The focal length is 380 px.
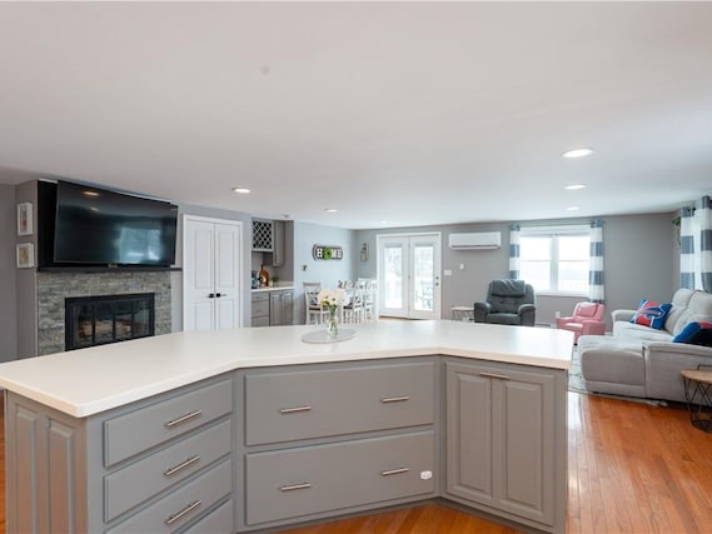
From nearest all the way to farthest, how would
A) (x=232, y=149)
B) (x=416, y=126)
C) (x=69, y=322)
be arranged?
(x=416, y=126)
(x=232, y=149)
(x=69, y=322)

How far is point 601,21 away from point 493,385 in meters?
1.56

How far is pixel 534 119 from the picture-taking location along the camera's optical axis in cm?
214

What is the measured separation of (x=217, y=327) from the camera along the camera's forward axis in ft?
18.7

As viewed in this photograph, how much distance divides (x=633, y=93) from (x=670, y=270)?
5.97m

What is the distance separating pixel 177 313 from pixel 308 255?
3.11 metres

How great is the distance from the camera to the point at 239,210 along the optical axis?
596 cm

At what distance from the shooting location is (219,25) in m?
1.33

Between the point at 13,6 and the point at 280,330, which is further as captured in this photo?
the point at 280,330

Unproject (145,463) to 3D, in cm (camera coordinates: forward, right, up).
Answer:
(141, -77, -72)

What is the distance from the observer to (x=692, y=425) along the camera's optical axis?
9.64ft

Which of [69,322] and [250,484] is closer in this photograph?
[250,484]

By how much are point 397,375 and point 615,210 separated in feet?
19.0

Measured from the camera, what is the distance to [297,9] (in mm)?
1231

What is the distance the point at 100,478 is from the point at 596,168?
3864mm

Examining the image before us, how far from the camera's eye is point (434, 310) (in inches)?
329

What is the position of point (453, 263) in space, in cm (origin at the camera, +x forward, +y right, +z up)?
(809, 213, 8)

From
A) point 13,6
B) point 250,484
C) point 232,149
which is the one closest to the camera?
point 13,6

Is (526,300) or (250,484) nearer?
(250,484)

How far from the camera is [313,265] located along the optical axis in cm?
796

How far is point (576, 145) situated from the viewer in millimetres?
2593

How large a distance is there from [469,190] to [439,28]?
3.09m

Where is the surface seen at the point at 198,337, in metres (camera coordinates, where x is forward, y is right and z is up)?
(2.30, -0.94, -0.42)
